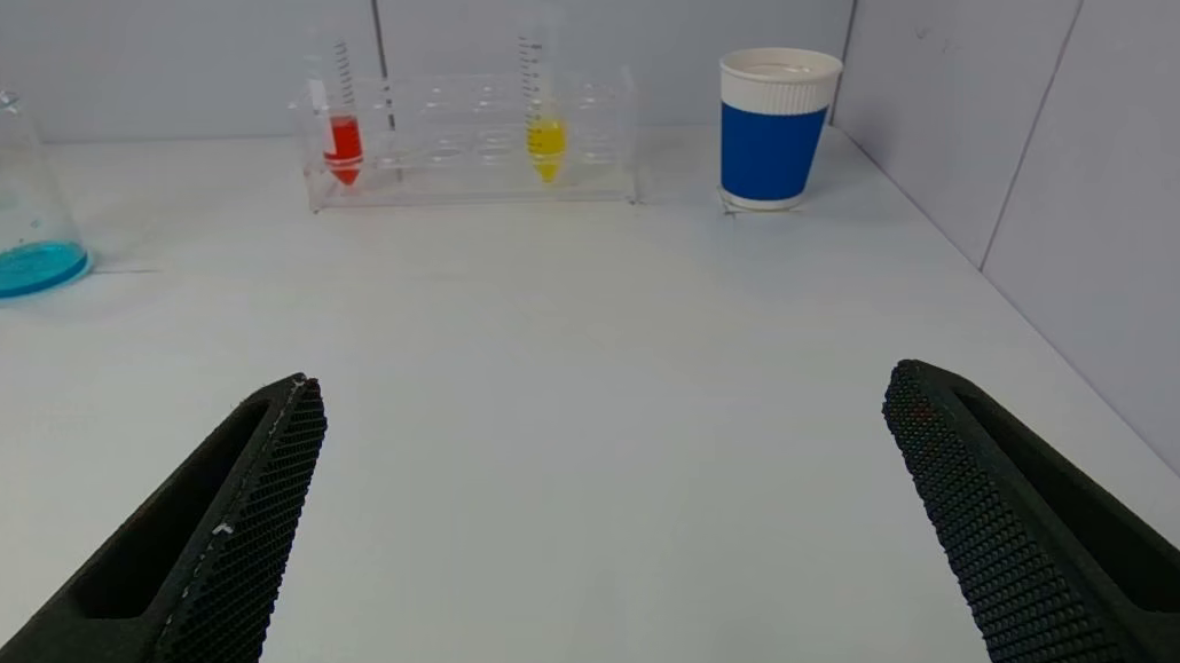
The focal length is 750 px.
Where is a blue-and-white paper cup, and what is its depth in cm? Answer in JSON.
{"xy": [778, 81], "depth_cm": 44.8}
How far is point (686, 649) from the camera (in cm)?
24.3
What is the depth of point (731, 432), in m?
0.329
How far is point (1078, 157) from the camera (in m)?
0.355
